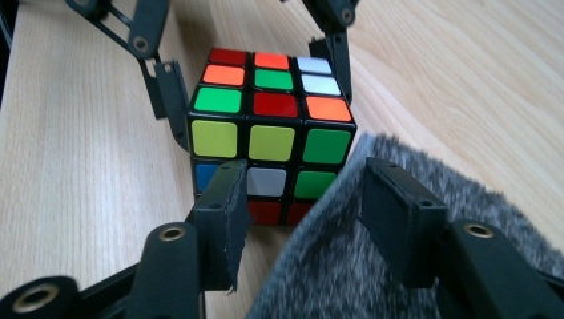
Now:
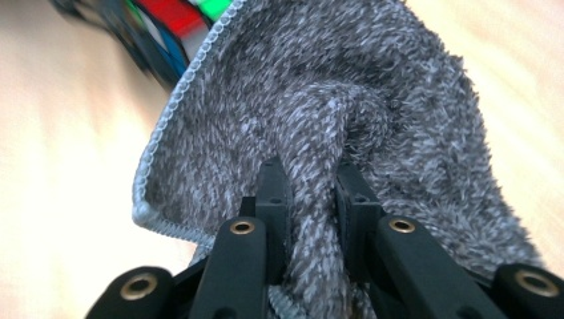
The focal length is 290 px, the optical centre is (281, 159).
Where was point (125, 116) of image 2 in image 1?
hidden
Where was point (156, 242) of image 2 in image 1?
hidden
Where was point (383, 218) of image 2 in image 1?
on the gripper
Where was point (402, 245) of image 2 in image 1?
on the gripper
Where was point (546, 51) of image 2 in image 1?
out of view
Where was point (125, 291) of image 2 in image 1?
on the gripper
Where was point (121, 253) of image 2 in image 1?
hidden
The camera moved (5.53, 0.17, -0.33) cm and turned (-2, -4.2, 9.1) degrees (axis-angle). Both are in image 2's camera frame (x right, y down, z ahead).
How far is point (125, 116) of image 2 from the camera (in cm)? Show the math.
In image 1: hidden, so can't triangulate
Depth by eye ≈ 18.1 cm
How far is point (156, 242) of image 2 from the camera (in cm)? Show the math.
In image 1: hidden, so can't triangulate
Depth by eye ≈ 14.1 cm
